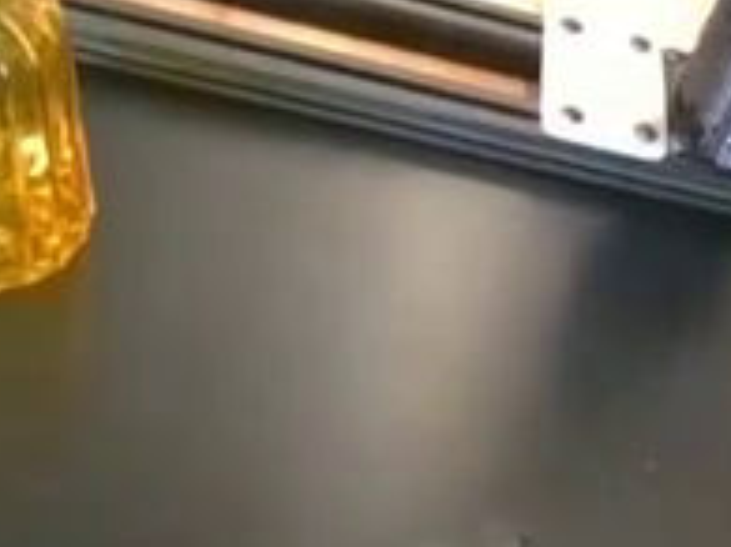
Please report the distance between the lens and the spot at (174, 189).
445 millimeters
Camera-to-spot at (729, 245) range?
472 millimeters
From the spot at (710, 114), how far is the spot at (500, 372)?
138 millimeters
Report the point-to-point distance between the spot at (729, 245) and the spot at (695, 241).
15 millimeters
